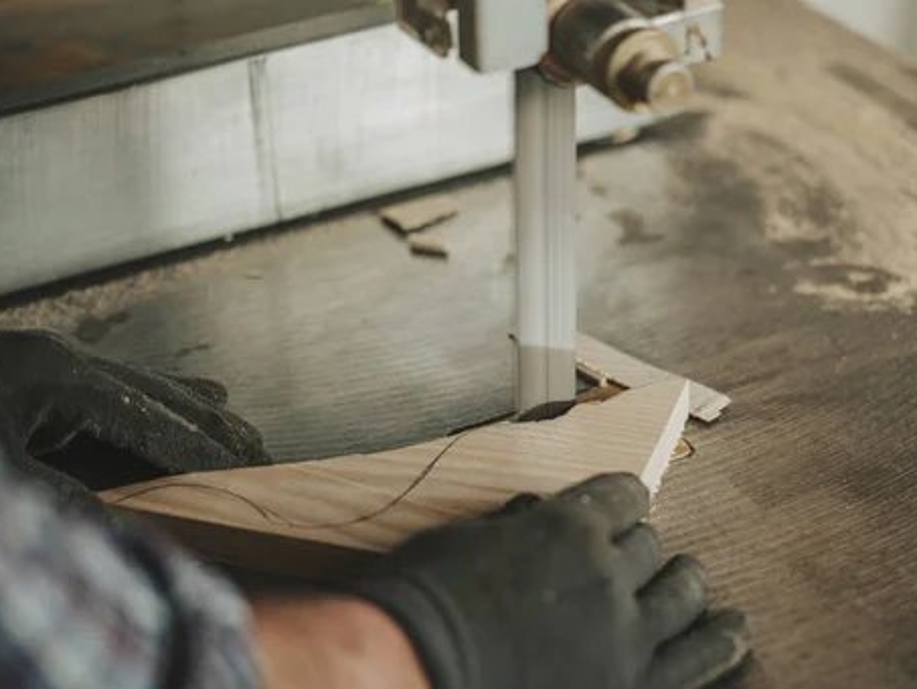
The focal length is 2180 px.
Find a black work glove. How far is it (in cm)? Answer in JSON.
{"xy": [553, 629], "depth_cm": 85.8}
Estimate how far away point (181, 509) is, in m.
0.96
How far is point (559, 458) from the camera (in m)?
0.99
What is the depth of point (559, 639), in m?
0.86
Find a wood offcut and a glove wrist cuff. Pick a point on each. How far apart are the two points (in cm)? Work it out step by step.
Wood offcut: pixel (407, 485), depth ~ 97.6 cm
Glove wrist cuff: pixel (434, 665), depth ~ 83.6 cm
Difference across the image ~ 7.0 cm
Depth difference = 97.6 - 83.6 = 14.0 cm
Distance = sqrt(difference across the image**2 + depth difference**2) = sqrt(7.0**2 + 14.0**2) = 15.7 cm
